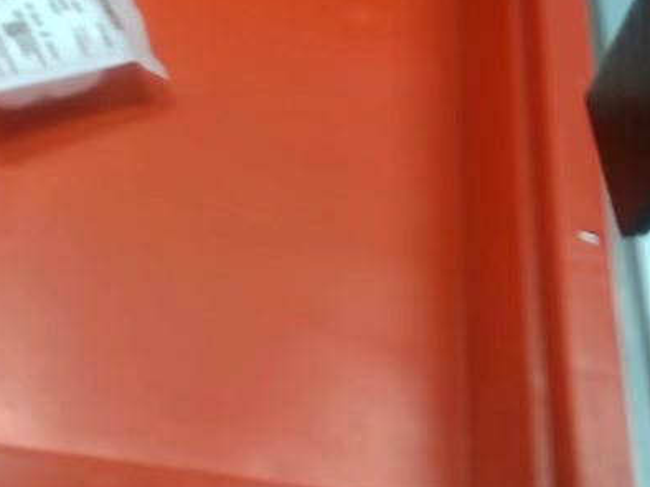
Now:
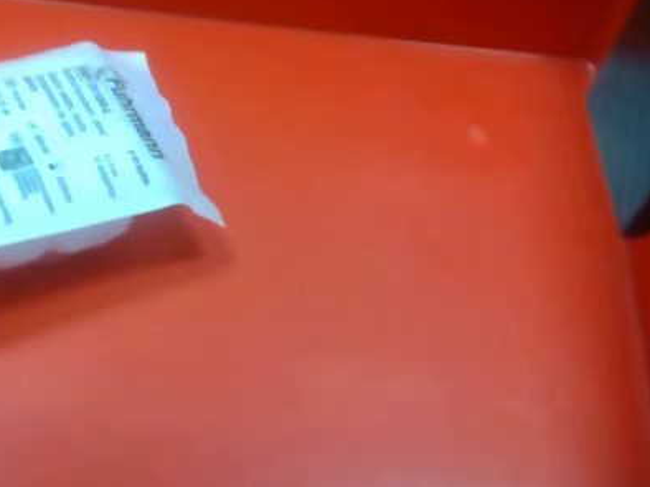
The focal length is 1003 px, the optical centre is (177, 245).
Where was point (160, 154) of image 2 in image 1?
[121, 27]
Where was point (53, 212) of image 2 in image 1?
[45, 66]
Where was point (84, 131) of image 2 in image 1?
[66, 9]
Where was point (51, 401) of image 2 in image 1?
[46, 198]
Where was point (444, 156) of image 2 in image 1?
[335, 28]
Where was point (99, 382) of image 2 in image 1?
[79, 185]
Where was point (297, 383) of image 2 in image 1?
[216, 187]
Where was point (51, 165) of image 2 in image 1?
[43, 34]
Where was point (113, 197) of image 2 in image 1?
[86, 56]
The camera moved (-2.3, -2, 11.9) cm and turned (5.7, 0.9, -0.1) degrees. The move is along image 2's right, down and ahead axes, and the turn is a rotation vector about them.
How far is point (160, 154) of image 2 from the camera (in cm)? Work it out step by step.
Match in image 1: (121, 27)
Lens distortion: small
Without the rotation = (121, 27) rotated by (-5.7, -0.9, 0.1) degrees = (107, 129)
Parallax in x = 107 - 160 = -53 px
Pixels from centre = 107 - 177 = -70 px
Depth = (focal length * move right - pixels from centre * move ahead) / parallax = (1003 * (-2.3) - (-70) * 11.9) / (-53) = (-2306.9 - (-833)) / (-53) = -1473.9 / (-53) = 27.8 cm
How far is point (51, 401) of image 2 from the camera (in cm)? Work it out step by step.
Match in image 1: (46, 198)
Lens distortion: small
Without the rotation = (46, 198) rotated by (-5.7, -0.9, 0.1) degrees = (30, 298)
Parallax in y = 298 - 401 = -103 px
Pixels from centre = 298 - 245 = 53 px
Depth = (focal length * move down - pixels from centre * move ahead) / parallax = (1003 * (-2) - 53 * 11.9) / (-103) = (-2006 - 630.7) / (-103) = -2636.7 / (-103) = 25.6 cm
